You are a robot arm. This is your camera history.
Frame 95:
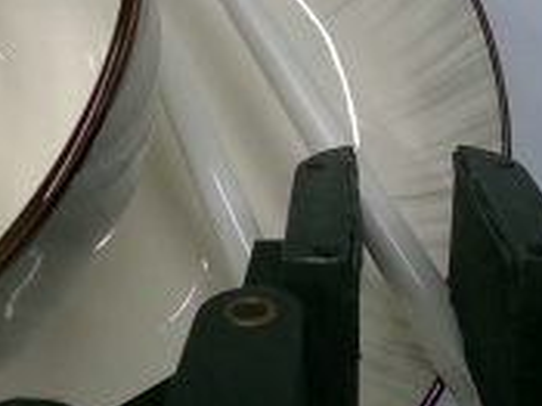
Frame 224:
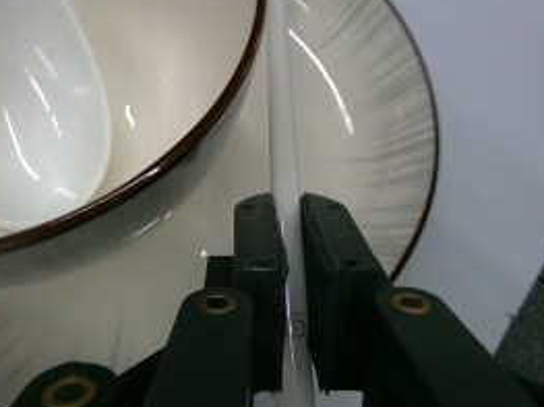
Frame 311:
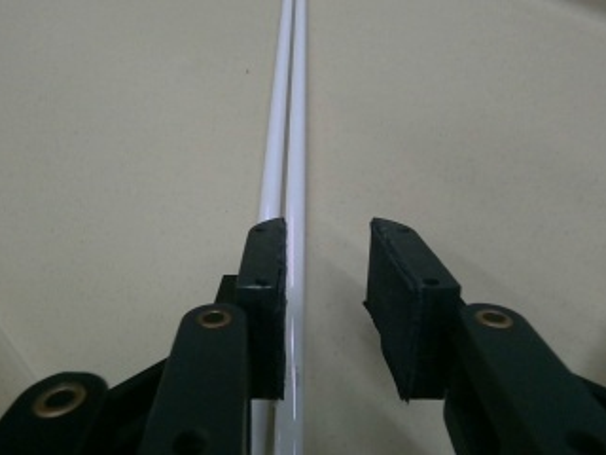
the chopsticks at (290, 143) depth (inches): 6.1
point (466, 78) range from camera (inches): 6.6
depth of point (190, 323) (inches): 2.7
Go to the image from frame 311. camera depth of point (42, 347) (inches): 4.9
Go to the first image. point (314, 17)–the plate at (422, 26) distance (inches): 1.1
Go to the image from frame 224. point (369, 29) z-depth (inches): 6.1
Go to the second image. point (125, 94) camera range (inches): 5.9
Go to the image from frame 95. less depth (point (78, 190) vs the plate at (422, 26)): point (78, 190)
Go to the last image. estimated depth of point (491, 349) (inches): 2.5
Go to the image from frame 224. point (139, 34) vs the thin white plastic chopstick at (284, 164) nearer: thin white plastic chopstick at (284, 164)
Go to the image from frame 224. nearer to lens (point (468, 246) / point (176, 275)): point (176, 275)
